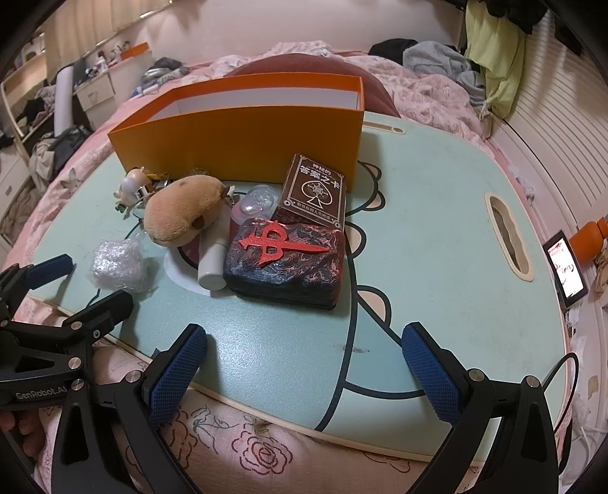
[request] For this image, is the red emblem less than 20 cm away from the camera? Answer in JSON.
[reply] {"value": true}
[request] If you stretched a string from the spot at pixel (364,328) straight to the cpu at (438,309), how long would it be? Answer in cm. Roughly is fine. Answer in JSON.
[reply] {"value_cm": null}
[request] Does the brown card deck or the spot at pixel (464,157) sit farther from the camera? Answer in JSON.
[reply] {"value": "spot at pixel (464,157)"}
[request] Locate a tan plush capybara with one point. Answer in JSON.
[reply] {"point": [182, 213]}
